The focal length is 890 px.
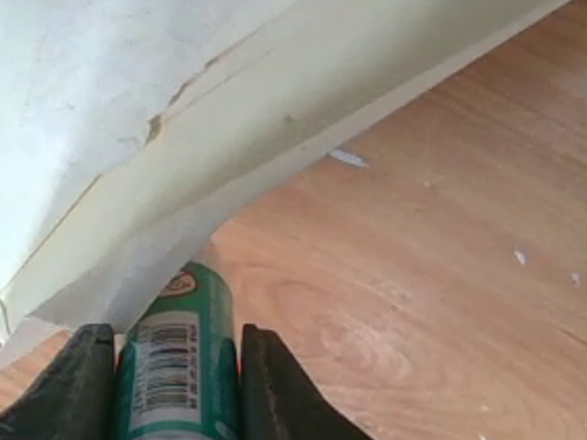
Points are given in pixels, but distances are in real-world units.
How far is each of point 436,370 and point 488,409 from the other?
1.5 centimetres

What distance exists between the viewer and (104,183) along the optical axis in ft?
0.641

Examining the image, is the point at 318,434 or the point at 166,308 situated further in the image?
the point at 166,308

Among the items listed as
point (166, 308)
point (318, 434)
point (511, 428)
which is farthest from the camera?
point (511, 428)

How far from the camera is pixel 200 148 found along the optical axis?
0.180m

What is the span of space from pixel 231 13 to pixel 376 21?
0.027 metres

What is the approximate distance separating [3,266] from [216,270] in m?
0.091

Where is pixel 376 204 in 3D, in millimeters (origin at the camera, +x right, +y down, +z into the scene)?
(16, -3, 179)

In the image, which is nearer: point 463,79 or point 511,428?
point 463,79

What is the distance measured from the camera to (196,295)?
146 mm

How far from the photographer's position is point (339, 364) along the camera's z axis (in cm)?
21.0

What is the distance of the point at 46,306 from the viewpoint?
0.216 metres

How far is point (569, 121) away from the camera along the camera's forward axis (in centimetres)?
15.8

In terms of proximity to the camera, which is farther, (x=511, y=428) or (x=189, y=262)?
(x=511, y=428)

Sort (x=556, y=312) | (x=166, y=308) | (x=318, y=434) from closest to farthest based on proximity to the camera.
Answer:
(x=318, y=434), (x=166, y=308), (x=556, y=312)

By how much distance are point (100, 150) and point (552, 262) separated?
95 mm

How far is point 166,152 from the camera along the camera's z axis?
0.185 meters

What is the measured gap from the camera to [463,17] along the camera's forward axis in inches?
5.89

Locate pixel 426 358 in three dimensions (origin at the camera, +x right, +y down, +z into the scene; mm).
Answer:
(28, 30, 200)

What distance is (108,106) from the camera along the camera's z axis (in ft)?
0.602

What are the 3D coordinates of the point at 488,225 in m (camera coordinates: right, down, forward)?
(0.036, 0.001, 0.175)

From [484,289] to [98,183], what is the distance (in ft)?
0.280
